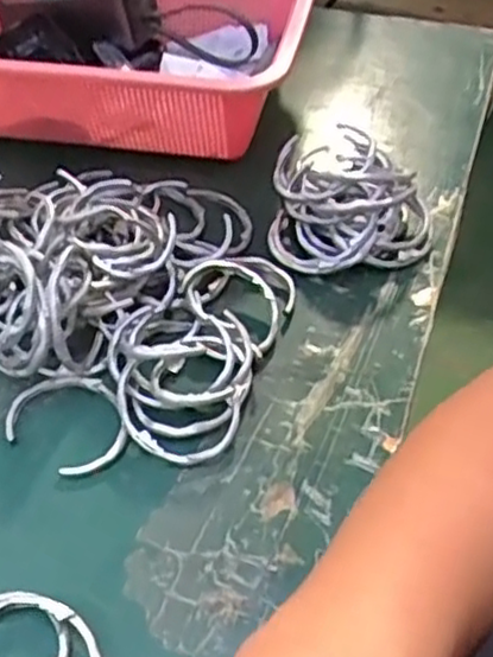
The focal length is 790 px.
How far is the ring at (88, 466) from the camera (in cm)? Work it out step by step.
Endpoints: (4, 429), (127, 430)
Real size ≈ 6.5 cm
Size in the image = √((127 − 4)² + (430 − 429)²) = 123 px
Distance = focal length × real size ÷ size in the image = 790 × 6.5 ÷ 123 = 41.7 cm
